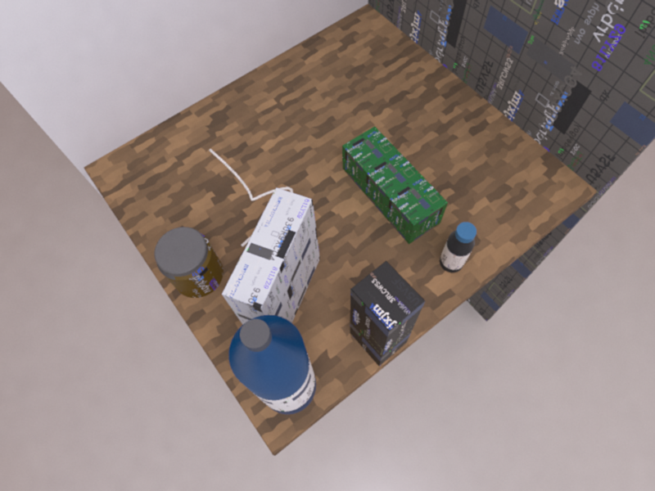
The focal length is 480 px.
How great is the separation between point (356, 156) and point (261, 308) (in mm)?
372

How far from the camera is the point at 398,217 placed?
0.836m

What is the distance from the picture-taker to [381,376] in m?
1.566

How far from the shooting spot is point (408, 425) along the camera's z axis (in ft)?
4.921

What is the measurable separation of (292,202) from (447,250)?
0.912 ft

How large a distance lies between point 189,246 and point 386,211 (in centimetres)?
34.7

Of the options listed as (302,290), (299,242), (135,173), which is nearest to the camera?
(299,242)

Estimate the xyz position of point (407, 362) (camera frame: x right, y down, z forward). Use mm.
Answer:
(262, 384, 1584)

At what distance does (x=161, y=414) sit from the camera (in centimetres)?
154.1

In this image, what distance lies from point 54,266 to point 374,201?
1422mm

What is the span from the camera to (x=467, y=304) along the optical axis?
65.40 inches

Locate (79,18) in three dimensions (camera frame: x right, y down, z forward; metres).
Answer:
(-0.387, -0.354, 0.750)

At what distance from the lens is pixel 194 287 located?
788 mm

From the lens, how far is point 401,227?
0.850m

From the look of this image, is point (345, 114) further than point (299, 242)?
Yes

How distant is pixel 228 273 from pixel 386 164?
0.338 m

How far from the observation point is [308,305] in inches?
32.36

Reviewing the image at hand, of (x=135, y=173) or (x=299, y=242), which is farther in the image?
(x=135, y=173)

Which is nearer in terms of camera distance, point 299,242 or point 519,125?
point 299,242

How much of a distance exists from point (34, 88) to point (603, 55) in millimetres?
900

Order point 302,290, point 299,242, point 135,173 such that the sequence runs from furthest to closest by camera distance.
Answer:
1. point 135,173
2. point 302,290
3. point 299,242

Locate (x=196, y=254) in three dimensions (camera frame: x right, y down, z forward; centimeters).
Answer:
(-20.3, 1.5, 75.0)

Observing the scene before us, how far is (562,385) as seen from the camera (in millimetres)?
1534
